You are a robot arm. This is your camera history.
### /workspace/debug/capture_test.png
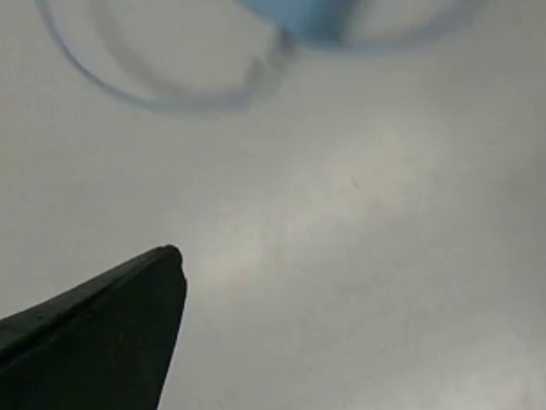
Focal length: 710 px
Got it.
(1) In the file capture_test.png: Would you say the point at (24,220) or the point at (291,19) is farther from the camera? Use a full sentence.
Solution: Ranking the point at (24,220) and the point at (291,19) by depth, the farther comes out as the point at (24,220).
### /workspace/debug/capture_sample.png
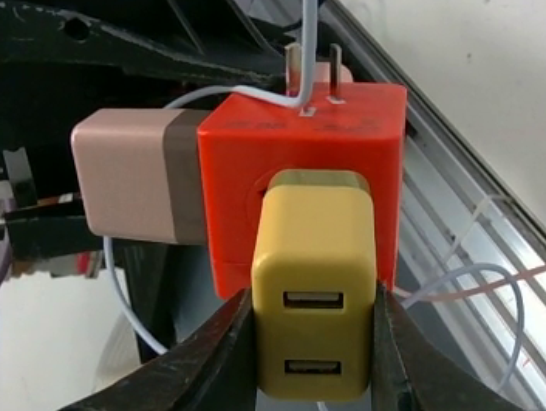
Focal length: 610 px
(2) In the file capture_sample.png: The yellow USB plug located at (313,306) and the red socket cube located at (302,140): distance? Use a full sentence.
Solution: The distance separating the yellow USB plug located at (313,306) and the red socket cube located at (302,140) is roughly 0.049 metres.
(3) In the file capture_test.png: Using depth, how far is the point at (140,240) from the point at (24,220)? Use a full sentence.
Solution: The point at (24,220) lies at a distance from the point at (140,240) of about 0.073 metres.
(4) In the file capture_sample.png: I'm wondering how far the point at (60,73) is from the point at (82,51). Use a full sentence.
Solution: The straight-line distance between the point at (82,51) and the point at (60,73) is 0.032 metres.
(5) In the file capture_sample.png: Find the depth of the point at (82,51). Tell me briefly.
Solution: The point at (82,51) is at a depth of 0.227 metres.
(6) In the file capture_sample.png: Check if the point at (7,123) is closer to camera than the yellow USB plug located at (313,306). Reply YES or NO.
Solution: NO
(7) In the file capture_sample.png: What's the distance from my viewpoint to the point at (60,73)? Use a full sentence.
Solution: Relative to the camera, the point at (60,73) sits at a depth of 0.254 metres.
